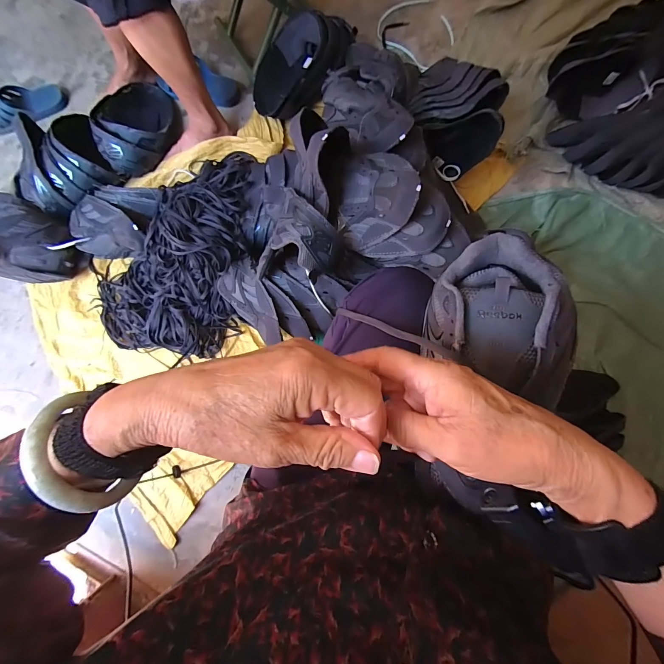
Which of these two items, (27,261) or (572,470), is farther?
(27,261)

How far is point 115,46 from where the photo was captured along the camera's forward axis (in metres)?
0.83

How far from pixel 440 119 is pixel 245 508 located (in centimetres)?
85.1

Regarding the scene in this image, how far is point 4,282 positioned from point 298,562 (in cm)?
113.6

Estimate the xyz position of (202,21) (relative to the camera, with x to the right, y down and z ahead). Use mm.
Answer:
(-389, -933, 971)

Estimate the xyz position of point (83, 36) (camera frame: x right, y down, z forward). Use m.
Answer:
(-0.804, -0.955, 1.043)

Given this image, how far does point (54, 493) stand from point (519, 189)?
1054mm

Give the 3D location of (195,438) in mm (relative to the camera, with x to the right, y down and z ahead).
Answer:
(-69, 54, 163)

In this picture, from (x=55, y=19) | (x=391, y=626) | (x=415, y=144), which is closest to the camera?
(x=391, y=626)

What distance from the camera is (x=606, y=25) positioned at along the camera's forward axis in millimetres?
834

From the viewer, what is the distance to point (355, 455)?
0.18 m

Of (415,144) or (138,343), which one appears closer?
(415,144)

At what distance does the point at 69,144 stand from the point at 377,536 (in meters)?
1.06

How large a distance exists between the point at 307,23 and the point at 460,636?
3.724 feet

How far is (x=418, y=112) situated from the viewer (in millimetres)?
746

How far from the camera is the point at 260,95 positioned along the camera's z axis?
80.9 centimetres

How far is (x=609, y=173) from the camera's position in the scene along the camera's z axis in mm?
797

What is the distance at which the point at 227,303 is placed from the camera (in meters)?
0.74

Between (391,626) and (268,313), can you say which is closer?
(391,626)

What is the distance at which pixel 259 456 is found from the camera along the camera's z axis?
167mm

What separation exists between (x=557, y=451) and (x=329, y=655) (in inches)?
6.39

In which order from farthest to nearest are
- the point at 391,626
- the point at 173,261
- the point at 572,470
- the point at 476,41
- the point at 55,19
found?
1. the point at 55,19
2. the point at 476,41
3. the point at 173,261
4. the point at 391,626
5. the point at 572,470

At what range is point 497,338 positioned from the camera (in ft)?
0.91
